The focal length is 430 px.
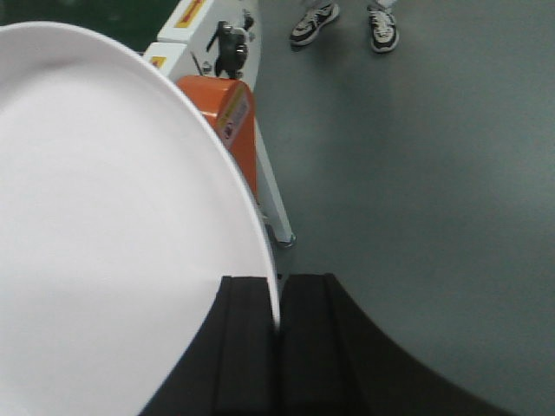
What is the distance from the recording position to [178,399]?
0.234 feet

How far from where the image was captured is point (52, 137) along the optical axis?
163 mm

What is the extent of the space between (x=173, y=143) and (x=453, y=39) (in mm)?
1875

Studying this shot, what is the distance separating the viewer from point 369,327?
0.293ft

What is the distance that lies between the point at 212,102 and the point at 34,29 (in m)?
0.50

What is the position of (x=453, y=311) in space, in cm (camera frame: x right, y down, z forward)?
(49.1, 32.7, 120.1)

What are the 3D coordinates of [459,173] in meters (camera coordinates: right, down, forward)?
(0.591, -0.067, 1.402)

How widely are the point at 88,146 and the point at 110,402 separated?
0.306 ft

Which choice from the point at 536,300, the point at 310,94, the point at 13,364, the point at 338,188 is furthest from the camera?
the point at 310,94

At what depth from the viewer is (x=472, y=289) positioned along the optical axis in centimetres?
119.1

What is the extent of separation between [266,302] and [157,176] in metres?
0.07

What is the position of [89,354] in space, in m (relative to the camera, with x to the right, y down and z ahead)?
(-0.070, 0.060, 0.161)

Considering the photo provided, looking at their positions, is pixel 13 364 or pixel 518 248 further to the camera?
pixel 518 248

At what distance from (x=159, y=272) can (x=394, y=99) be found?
5.274 ft

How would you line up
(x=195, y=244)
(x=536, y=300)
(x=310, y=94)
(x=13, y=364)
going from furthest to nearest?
(x=310, y=94) → (x=536, y=300) → (x=13, y=364) → (x=195, y=244)

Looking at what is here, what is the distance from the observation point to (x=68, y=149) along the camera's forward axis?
0.529ft

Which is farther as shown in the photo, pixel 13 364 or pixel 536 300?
pixel 536 300

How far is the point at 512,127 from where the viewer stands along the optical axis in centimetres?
146.6

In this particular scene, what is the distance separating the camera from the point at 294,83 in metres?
1.79

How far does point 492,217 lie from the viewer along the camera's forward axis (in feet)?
4.25

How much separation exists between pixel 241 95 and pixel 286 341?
60.3cm

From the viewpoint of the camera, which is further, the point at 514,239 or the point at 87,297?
the point at 514,239

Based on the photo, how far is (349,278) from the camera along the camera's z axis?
127.3cm
